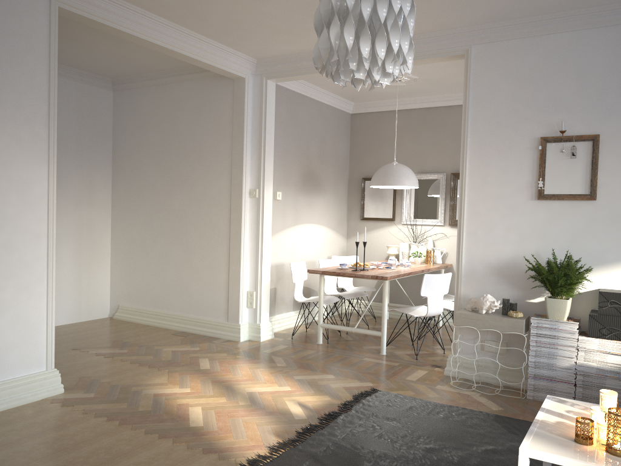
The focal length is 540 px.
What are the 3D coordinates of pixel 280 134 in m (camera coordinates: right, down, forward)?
(-0.33, -1.16, 5.84)

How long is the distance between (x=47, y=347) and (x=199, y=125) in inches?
112

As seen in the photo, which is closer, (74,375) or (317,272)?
(74,375)

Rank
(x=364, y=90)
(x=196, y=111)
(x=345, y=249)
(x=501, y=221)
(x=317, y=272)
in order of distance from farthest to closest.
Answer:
(x=345, y=249) → (x=364, y=90) → (x=196, y=111) → (x=317, y=272) → (x=501, y=221)

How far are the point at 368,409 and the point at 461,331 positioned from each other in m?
1.25

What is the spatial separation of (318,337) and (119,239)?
2.69 metres

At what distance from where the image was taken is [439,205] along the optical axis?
6594 millimetres

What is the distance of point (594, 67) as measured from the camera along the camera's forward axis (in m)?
3.84

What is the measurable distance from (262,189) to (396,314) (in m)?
2.63

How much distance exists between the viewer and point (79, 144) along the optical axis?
597 cm

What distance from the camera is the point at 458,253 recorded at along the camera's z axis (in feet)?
14.4

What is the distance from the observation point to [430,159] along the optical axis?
263 inches

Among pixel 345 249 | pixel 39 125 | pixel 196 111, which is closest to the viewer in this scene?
pixel 39 125

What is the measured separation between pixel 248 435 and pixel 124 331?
3068mm

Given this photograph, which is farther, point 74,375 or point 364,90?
point 364,90

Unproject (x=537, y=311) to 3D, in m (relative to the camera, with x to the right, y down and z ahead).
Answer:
(1.72, 0.53, 4.07)

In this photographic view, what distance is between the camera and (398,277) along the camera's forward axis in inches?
200

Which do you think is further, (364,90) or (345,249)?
(345,249)

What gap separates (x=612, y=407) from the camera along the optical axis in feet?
6.02

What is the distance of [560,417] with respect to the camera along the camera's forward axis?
2.11 metres

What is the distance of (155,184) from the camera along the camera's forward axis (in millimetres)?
5987

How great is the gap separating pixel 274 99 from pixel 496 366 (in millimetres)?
3266

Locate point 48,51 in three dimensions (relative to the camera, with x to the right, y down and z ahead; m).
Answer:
(-1.72, -1.25, 3.54)
